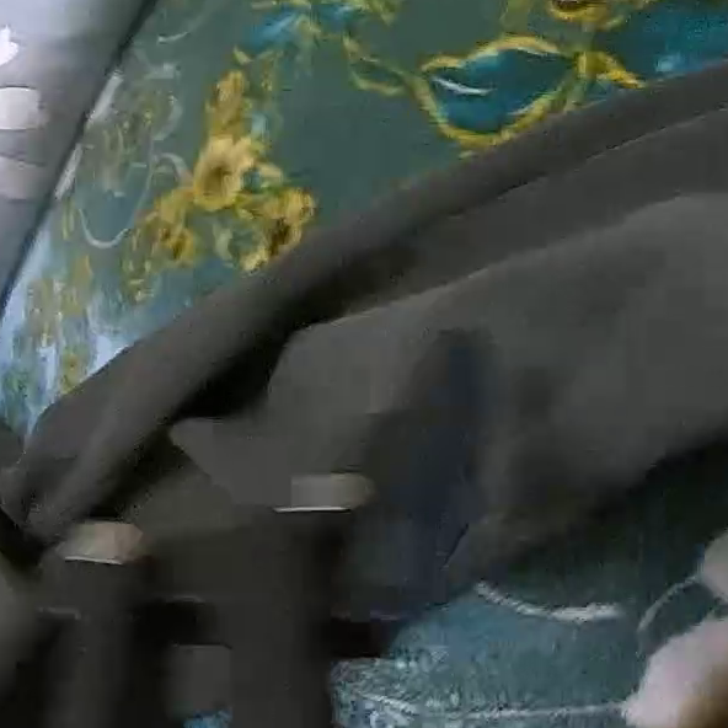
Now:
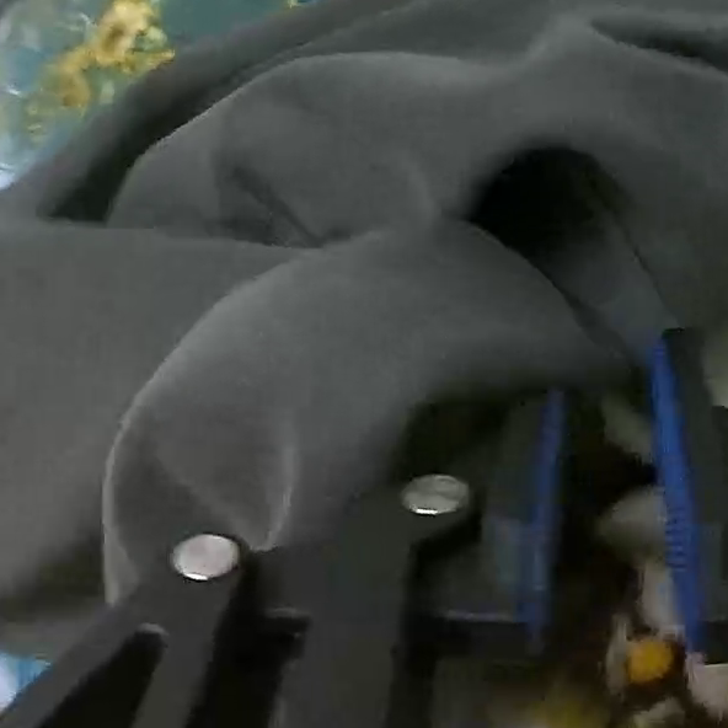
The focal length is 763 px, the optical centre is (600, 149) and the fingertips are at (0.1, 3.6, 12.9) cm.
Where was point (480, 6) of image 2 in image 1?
[724, 149]
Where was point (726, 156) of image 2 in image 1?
out of view
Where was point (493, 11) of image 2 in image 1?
out of view
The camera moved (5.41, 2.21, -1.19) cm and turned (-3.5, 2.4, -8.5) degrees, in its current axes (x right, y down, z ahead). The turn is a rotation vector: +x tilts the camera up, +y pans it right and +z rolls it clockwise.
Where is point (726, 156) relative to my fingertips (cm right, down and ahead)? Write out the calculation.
In image 1: out of view, so can't triangulate
Estimated depth ≈ 14.0 cm
Right of the camera = (x − centre x) × depth ÷ focal length = (726 − 600) × 14.0 ÷ 763 = 2.3 cm
Down from the camera = (y − centre y) × depth ÷ focal length = (156 − 149) × 14.0 ÷ 763 = 0.1 cm
From the fingertips = (right, down, depth) − fingertips = (2.3, 0.1, 14.0) − (0.1, 3.6, 12.9) = (2.2, -3.5, 1.1) cm
Would the fingertips close on that exact spot? no
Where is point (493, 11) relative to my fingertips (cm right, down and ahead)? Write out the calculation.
In image 1: out of view, so can't triangulate
Estimated depth ≈ 17.6 cm
Right of the camera = (x − centre x) × depth ÷ focal length = (493 − 600) × 17.6 ÷ 763 = -2.5 cm
Down from the camera = (y − centre y) × depth ÷ focal length = (11 − 149) × 17.6 ÷ 763 = -3.2 cm
From the fingertips = (right, down, depth) − fingertips = (-2.5, -3.2, 17.6) − (0.1, 3.6, 12.9) = (-2.6, -6.8, 4.7) cm
Would the fingertips close on that exact spot? no
